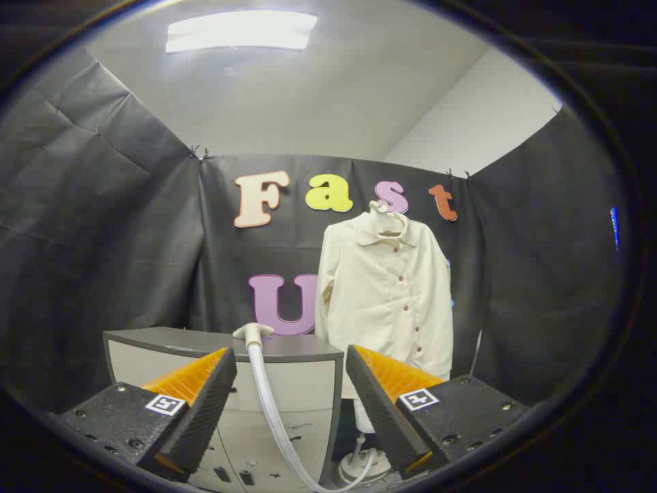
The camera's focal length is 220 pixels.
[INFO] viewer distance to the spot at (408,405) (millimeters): 65
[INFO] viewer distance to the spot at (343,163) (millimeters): 1239
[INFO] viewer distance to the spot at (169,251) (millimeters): 700
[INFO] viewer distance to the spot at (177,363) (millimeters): 299
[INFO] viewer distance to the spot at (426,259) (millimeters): 666
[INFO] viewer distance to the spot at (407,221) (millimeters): 707
